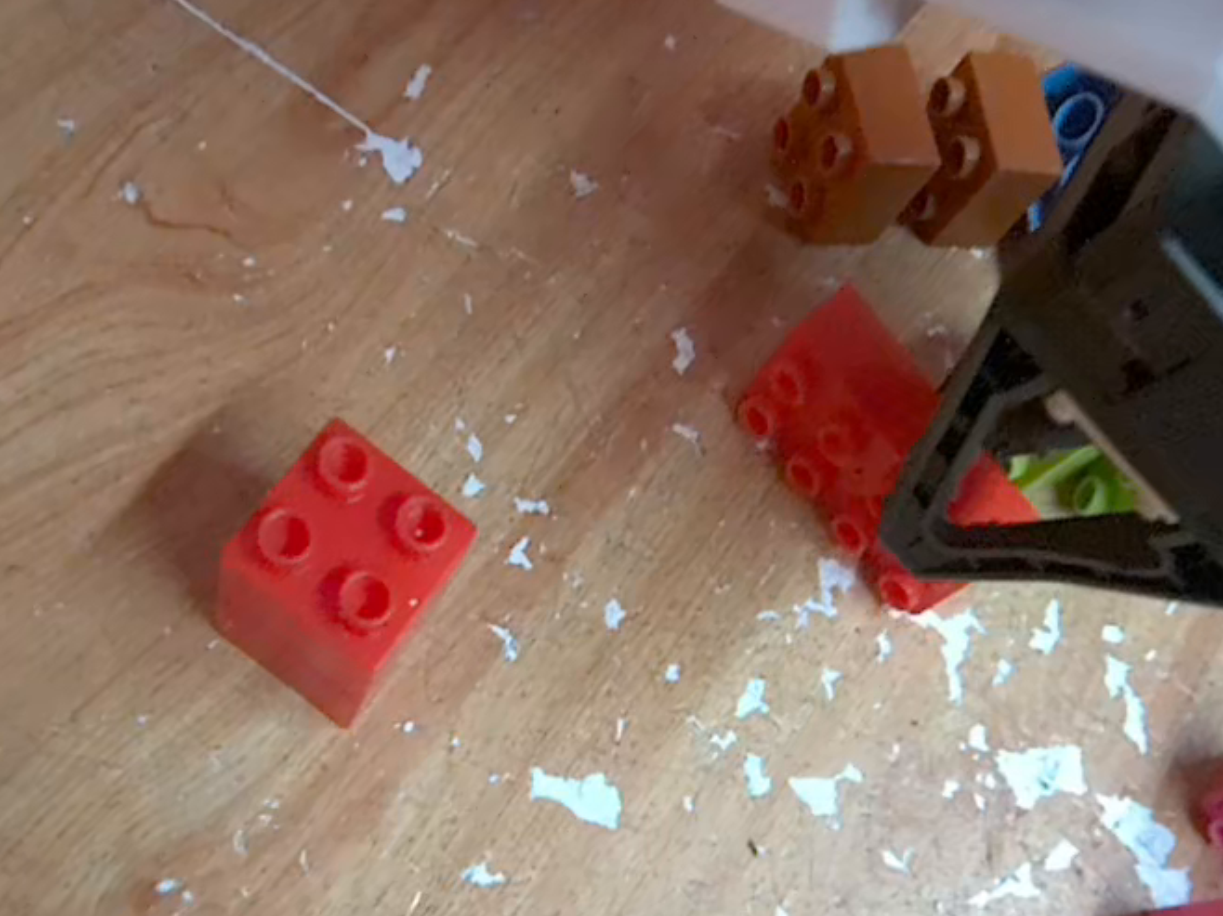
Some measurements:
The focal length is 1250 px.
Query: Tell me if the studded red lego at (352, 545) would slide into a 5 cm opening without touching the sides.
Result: yes
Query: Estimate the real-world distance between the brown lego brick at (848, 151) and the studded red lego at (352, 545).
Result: 15.1 cm
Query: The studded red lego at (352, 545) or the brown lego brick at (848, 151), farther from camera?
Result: the brown lego brick
